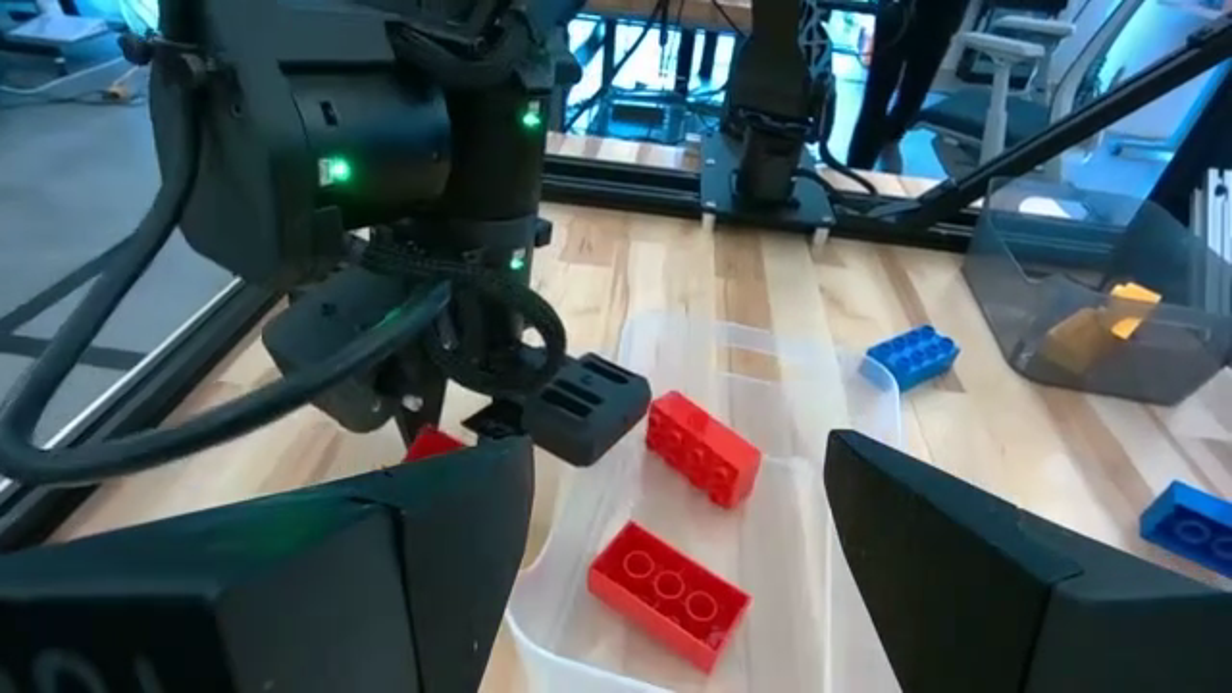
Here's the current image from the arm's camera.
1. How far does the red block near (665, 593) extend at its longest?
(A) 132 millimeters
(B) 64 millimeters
B
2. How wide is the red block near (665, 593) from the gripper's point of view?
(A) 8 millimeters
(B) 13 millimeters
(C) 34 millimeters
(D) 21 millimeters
C
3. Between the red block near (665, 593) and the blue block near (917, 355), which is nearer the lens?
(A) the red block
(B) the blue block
A
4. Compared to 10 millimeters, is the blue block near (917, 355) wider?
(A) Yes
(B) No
A
